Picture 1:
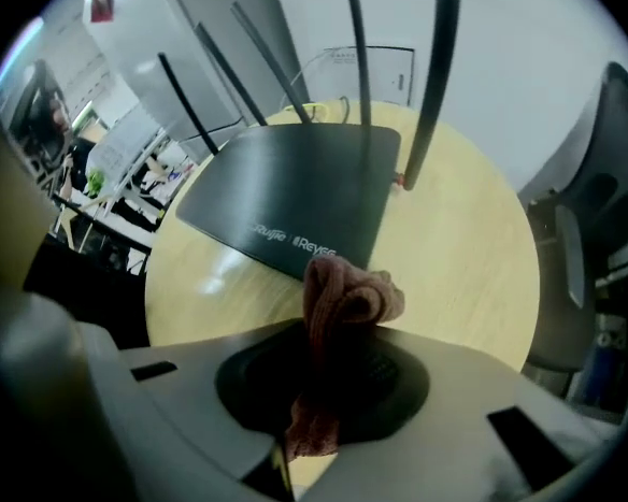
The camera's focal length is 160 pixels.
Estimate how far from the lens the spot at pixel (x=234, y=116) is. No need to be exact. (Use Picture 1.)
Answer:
It's about 405 mm away.
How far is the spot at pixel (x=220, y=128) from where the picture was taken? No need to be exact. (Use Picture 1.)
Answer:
The spot at pixel (x=220, y=128) sits about 445 mm away.
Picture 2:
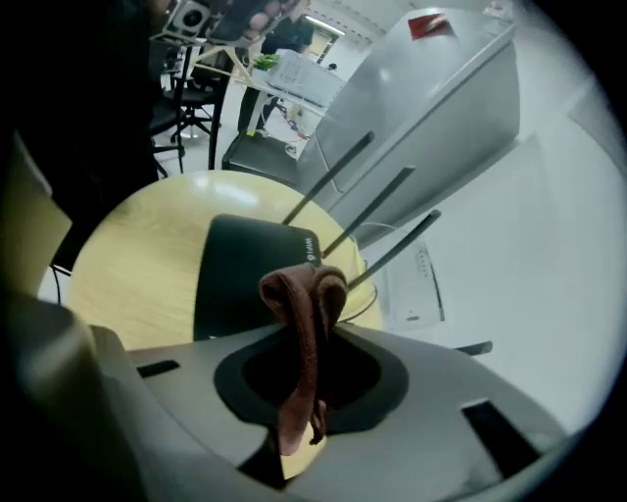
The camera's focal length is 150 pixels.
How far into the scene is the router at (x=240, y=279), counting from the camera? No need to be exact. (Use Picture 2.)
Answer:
I'd estimate 166 mm.
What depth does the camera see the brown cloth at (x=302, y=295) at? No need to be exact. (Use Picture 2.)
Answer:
Its depth is about 88 mm.
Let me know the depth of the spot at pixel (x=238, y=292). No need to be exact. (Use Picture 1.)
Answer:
Looks like 161 mm.
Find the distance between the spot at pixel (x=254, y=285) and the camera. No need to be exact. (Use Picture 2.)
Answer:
The depth is 172 mm.
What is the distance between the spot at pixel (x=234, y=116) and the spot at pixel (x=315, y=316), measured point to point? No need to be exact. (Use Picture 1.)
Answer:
~630 mm
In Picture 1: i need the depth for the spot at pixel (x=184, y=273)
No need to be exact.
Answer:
Looks like 190 mm.
